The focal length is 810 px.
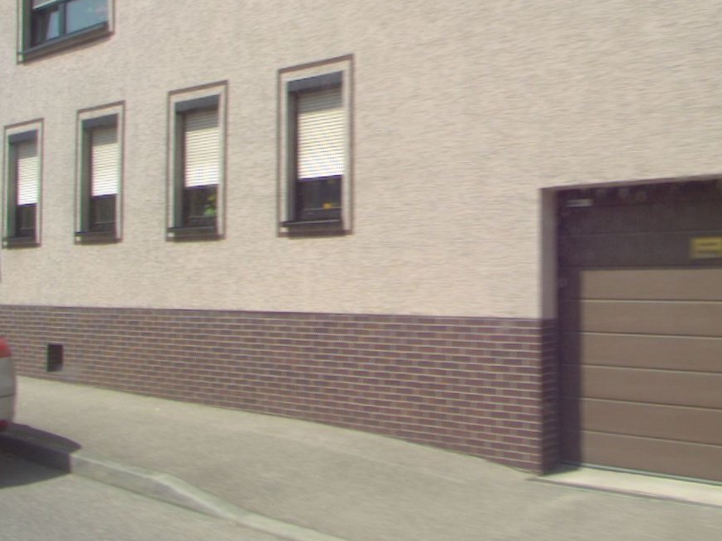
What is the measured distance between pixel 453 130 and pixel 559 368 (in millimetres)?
2088

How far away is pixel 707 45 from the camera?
529 centimetres

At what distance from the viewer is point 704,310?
18.4ft

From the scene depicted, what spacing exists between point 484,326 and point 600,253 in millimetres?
1092

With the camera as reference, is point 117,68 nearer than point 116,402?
No

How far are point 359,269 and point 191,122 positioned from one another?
9.95 ft

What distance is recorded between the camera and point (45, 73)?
1118cm

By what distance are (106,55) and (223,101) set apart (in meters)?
2.36

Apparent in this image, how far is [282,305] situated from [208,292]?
114cm

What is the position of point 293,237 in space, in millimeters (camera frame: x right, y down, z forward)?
(-628, -304, 7972)

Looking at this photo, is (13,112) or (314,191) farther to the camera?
(13,112)

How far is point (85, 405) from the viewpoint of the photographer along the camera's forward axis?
29.3ft

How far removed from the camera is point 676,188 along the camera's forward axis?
18.6 ft

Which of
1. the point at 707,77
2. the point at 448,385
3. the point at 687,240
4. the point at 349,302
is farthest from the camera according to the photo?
the point at 349,302

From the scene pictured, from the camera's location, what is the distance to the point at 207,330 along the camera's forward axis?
347 inches

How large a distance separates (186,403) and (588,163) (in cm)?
513

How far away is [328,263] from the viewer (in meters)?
7.70

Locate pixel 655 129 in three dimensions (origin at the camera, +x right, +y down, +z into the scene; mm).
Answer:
(2093, -972, 5541)

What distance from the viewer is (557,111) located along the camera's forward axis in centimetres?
606

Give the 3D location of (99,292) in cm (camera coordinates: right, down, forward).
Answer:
(-304, 24, 1019)

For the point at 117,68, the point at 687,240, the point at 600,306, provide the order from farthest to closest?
the point at 117,68 > the point at 600,306 > the point at 687,240

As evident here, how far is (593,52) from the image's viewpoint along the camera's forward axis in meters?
5.88

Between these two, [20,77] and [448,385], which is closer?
[448,385]
